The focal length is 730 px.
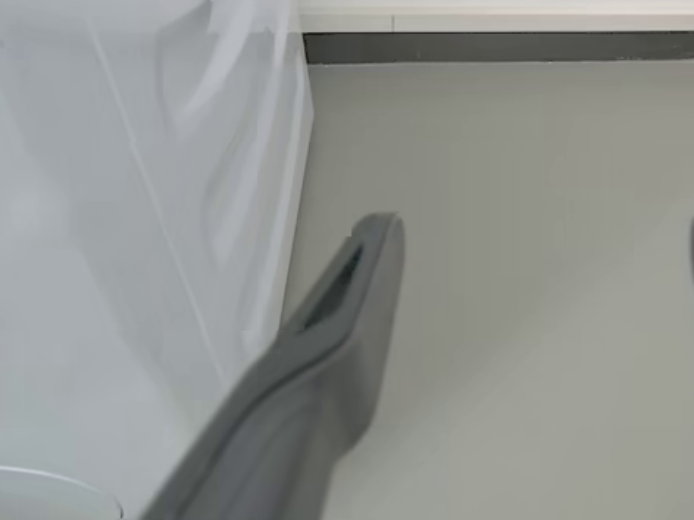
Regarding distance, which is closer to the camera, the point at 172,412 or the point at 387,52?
the point at 172,412

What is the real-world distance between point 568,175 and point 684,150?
0.474 ft

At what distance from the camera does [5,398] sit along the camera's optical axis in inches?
15.43

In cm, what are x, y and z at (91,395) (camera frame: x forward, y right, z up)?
(39.1, -11.6, -6.3)

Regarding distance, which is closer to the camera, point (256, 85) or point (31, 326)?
point (31, 326)

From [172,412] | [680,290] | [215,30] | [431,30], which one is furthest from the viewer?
[431,30]

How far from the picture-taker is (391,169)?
796mm

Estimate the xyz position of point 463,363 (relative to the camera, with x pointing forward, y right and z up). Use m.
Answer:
(0.614, 0.097, -0.086)

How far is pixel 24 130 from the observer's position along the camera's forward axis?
27.0cm

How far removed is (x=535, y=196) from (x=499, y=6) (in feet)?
0.891

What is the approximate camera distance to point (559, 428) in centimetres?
55.9

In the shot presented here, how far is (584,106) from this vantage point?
836 mm

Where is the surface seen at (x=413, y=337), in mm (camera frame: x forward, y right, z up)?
(639, 58, -66)

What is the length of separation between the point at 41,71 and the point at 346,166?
1.801ft

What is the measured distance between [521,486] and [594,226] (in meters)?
0.285

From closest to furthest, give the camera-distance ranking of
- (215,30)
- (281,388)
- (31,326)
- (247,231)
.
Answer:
1. (281,388)
2. (31,326)
3. (215,30)
4. (247,231)

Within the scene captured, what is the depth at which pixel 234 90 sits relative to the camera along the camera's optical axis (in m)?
0.525

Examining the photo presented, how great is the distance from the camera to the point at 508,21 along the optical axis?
859mm

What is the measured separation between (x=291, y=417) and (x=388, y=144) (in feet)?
2.482

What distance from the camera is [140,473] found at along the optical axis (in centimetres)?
45.0

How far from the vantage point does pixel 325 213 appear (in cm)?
76.2

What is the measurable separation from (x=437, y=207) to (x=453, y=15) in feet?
0.907

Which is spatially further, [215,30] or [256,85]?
[256,85]
